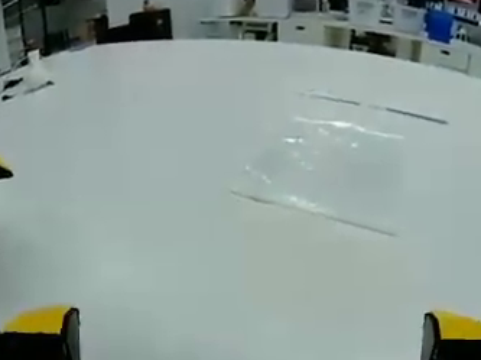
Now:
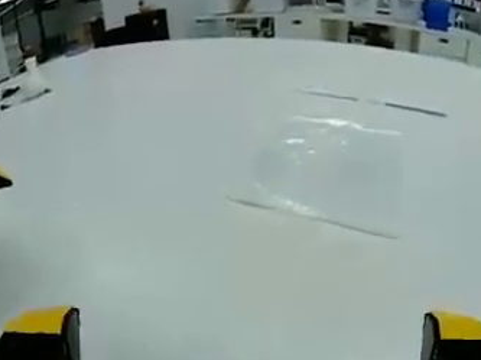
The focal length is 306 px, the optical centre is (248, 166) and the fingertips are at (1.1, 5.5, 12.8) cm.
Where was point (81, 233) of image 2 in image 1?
[82, 225]
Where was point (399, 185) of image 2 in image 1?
[400, 187]
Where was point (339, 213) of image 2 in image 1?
[341, 210]
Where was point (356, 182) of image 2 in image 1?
[358, 182]
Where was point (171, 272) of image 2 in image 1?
[173, 265]
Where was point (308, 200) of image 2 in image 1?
[312, 197]
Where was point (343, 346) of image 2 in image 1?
[345, 340]
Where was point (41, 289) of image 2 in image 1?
[38, 281]
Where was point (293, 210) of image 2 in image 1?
[298, 206]
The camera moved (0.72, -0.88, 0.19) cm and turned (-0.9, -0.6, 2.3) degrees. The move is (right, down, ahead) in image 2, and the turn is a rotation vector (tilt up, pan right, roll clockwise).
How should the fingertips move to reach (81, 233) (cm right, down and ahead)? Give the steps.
In image 1: (82, 225)
Lens distortion: too large to triangulate
Estimated depth ≈ 26.5 cm
Right of the camera ≈ -16.5 cm
Down from the camera ≈ 6.6 cm
Offset = (right, down, depth) - fingertips = (-16.5, 6.6, 26.5) - (1.1, 5.5, 12.8) = (-17.6, 1.1, 13.7) cm
Would closing now pinch that exact spot? no
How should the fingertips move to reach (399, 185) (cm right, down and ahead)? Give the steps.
In image 1: (400, 187)
Lens distortion: too large to triangulate
Estimated depth ≈ 30.2 cm
Right of the camera ≈ 16.4 cm
Down from the camera ≈ 2.1 cm
Offset = (right, down, depth) - fingertips = (16.4, 2.1, 30.2) - (1.1, 5.5, 12.8) = (15.3, -3.4, 17.4) cm
Would closing now pinch that exact spot? no
